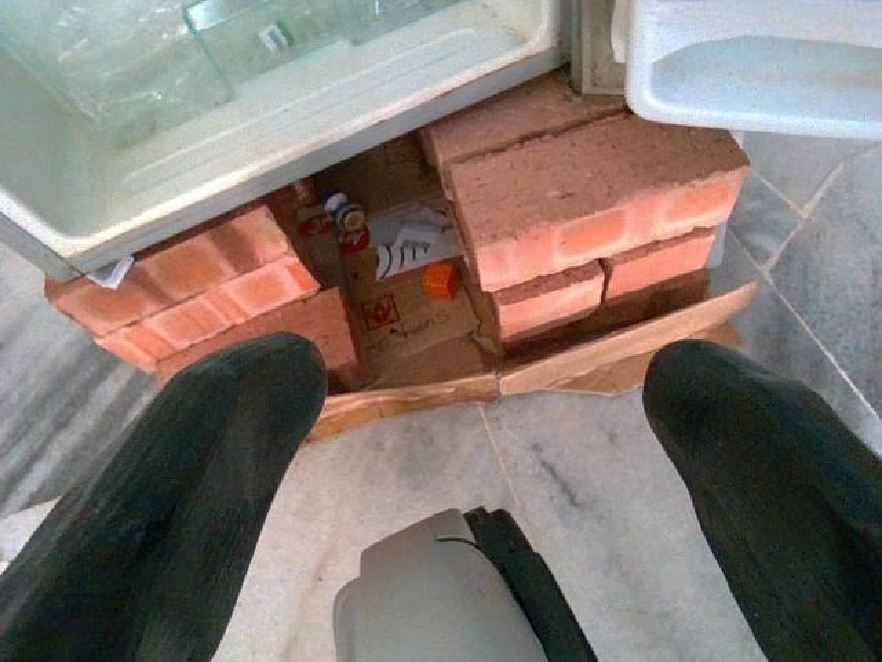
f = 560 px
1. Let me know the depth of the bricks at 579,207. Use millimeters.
391 mm.
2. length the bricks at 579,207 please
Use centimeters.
20 cm.
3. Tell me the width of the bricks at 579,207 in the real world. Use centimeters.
10 cm.
